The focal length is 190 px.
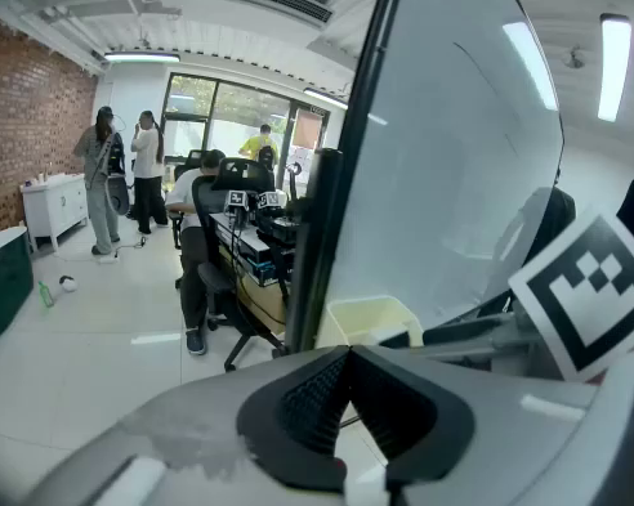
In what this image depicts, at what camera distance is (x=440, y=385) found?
54 millimetres

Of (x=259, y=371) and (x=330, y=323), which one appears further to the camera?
(x=330, y=323)

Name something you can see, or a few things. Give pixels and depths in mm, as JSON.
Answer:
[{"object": "box", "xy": [370, 319], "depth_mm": 269}]

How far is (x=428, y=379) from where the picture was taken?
0.194ft

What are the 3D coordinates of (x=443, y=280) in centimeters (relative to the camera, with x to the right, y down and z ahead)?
(25.1, 5.7, 33.8)

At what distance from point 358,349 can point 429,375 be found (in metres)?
0.040

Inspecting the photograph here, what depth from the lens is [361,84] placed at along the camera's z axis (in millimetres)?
133

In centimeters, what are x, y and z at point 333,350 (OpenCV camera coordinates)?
(0.8, 5.1, 9.5)

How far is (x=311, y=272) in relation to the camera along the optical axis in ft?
0.656

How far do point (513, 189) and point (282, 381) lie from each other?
580 mm

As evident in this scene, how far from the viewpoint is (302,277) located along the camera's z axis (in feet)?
0.675

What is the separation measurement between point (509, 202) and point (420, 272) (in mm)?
338

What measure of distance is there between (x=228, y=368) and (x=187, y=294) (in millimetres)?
555

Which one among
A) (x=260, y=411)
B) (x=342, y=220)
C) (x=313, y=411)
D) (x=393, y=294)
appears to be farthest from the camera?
(x=393, y=294)

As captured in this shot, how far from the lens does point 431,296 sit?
0.343 meters

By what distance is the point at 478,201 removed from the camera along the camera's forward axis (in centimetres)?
27.4

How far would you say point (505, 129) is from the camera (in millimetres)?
221

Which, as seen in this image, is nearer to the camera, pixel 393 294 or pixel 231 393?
pixel 231 393
